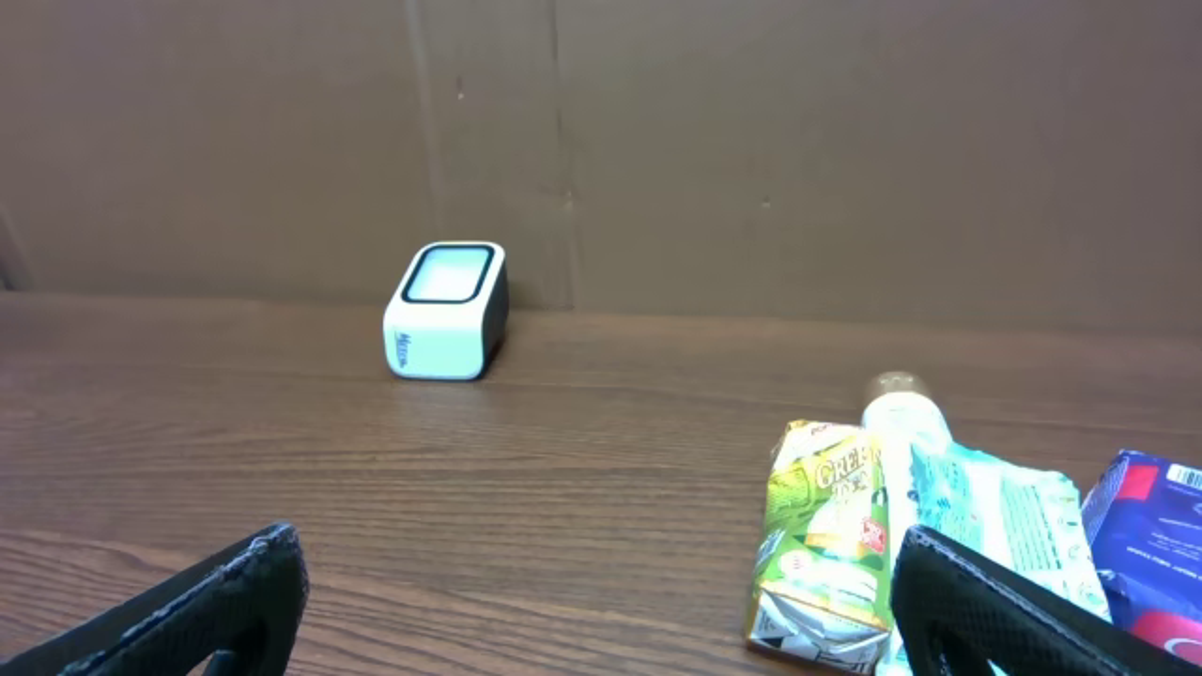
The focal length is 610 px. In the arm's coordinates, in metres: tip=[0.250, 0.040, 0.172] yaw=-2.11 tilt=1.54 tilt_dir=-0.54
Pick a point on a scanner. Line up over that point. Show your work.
Scanner: pixel (447, 308)
Where the gripper would land: below the image
Offset right in the image ≈ -0.133 m
Offset up in the image ≈ 0.400 m
Image right, in the arm's axes = (cos(yaw), sin(yaw)) = (cos(-2.11), sin(-2.11)) = (-0.513, -0.858)
Image up, in the arm's axes = (-sin(yaw), cos(yaw)) = (0.858, -0.513)
Move = offset right × image right + offset up × image up = -0.133 × (-0.513, -0.858) + 0.400 × (0.858, -0.513) = (0.411, -0.091) m
Target = tip + move = (0.250, 0.040) + (0.411, -0.091) = (0.661, -0.051) m
Distance to move = √(0.411² + (-0.091)²) = 0.421 m
Lined up before the move (within 0.02 m)? 0.421 ≥ 0.02, so no
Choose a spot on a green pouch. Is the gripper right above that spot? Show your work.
Green pouch: pixel (834, 541)
Where the gripper would land: below the image
Offset right in the image ≈ 0.100 m
Offset up in the image ≈ 0.135 m
Image right, in the arm's axes = (cos(yaw), sin(yaw)) = (cos(-2.11), sin(-2.11)) = (-0.513, -0.858)
Image up, in the arm's axes = (-sin(yaw), cos(yaw)) = (0.858, -0.513)
Move = offset right × image right + offset up × image up = 0.100 × (-0.513, -0.858) + 0.135 × (0.858, -0.513) = (0.065, -0.155) m
Target = tip + move = (0.250, 0.040) + (0.065, -0.155) = (0.315, -0.115) m
Distance to move = √(0.065² + (-0.155)²) = 0.168 m
Lined up (within 0.02 m)? 0.168 ≥ 0.02, so no
